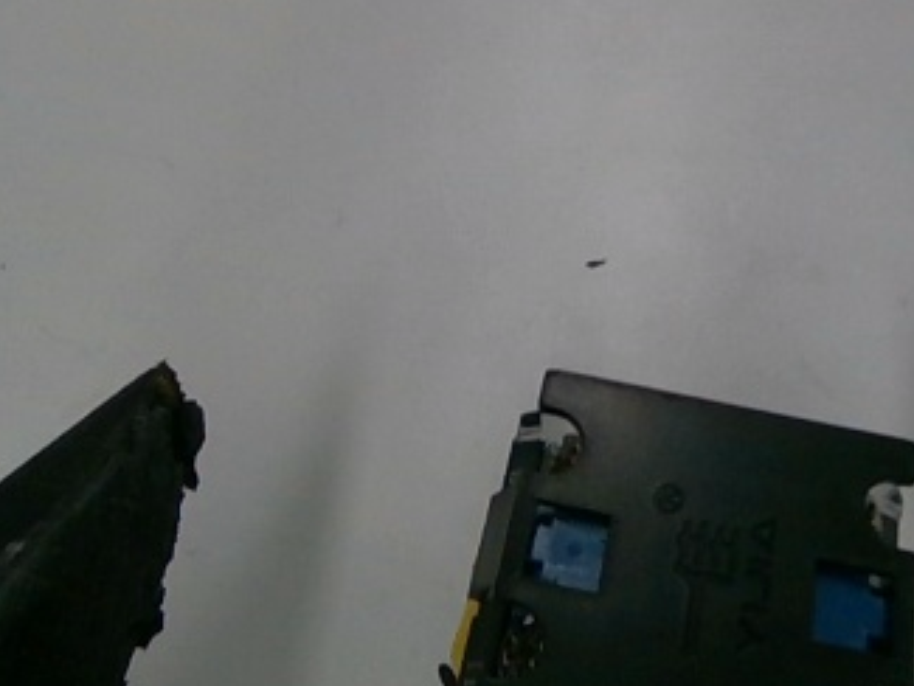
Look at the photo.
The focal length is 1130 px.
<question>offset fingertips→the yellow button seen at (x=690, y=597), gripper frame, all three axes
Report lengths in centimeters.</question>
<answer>0.3 centimetres right, 0.3 centimetres down and 1.8 centimetres back</answer>
